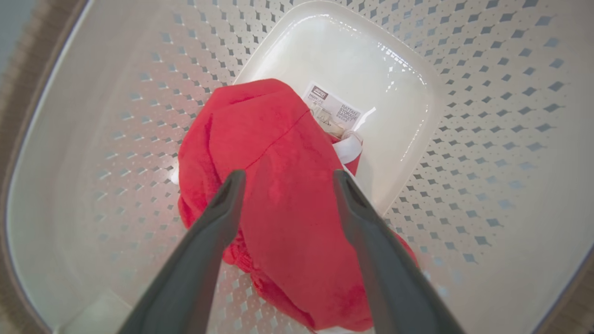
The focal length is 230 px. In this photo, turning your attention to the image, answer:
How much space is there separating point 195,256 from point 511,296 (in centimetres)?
13.2

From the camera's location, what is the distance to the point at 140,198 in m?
0.17

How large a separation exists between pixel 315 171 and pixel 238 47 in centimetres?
12.5

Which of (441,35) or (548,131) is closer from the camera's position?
(548,131)

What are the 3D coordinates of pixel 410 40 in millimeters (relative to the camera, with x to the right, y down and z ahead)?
(101, -107, 198)

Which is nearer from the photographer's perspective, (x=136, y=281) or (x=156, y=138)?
(x=136, y=281)

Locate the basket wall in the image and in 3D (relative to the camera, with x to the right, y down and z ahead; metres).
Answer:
(487, 92), at (0.137, -0.049, 0.159)

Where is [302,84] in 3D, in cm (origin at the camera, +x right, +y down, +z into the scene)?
(0.5, -7.4, 21.9)

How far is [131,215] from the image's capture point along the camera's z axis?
151mm

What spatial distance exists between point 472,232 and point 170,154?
22.6 centimetres

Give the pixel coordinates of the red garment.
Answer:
(278, 185)

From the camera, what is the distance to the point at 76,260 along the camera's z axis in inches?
4.38

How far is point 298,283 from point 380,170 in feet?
0.43

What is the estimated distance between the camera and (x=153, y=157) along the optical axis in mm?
176

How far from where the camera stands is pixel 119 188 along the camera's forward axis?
148 mm

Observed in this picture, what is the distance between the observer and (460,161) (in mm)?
160

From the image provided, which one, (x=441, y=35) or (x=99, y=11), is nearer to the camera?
(x=99, y=11)

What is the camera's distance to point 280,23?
20.5 centimetres

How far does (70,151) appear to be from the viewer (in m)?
0.11
